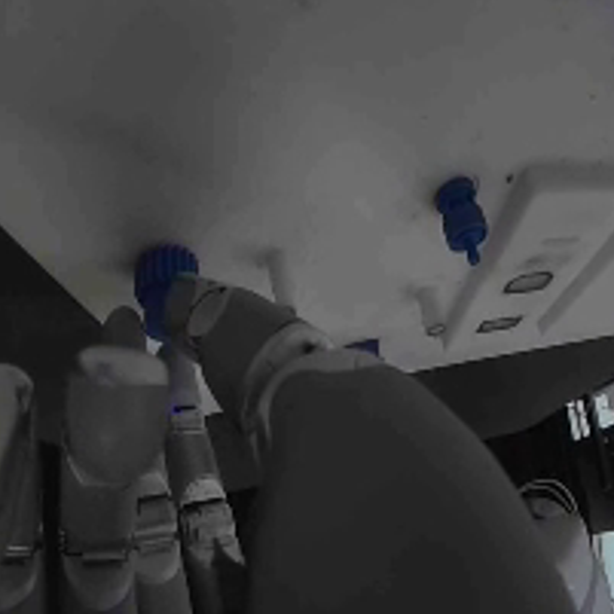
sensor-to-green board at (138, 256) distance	no green board in this image
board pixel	(465, 41)
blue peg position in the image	(459, 209)
